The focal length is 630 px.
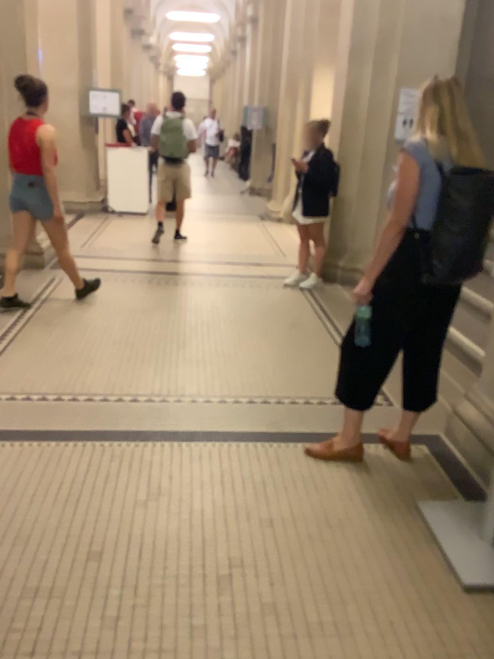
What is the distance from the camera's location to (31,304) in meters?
4.84

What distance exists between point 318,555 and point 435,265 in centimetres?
123

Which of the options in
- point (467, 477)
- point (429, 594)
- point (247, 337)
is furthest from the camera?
point (247, 337)

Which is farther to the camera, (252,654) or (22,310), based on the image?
(22,310)

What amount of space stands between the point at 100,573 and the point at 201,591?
0.35 metres

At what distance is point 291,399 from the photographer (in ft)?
11.4

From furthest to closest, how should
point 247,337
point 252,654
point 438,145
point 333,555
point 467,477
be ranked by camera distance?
point 247,337
point 467,477
point 438,145
point 333,555
point 252,654

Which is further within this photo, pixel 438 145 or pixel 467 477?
pixel 467 477

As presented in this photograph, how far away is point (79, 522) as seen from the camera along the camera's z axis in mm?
2325

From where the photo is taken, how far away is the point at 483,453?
9.07 feet

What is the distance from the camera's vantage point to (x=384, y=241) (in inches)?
104

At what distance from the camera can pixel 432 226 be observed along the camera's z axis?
100 inches

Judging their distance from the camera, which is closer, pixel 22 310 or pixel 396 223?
pixel 396 223

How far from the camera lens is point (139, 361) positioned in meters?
3.91

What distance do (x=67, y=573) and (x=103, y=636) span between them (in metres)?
0.31

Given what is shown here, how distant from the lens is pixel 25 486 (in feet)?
8.26

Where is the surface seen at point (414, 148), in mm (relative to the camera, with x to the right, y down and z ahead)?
(677, -731, 2567)

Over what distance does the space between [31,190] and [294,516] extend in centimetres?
328

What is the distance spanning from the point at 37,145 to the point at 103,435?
8.42 ft

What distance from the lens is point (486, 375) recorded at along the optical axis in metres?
3.42

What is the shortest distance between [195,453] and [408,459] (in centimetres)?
98

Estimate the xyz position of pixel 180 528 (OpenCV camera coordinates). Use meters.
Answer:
(-0.25, 0.74, 2.33)

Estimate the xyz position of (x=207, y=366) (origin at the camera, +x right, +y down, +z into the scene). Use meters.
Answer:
(-0.24, 0.23, 3.86)
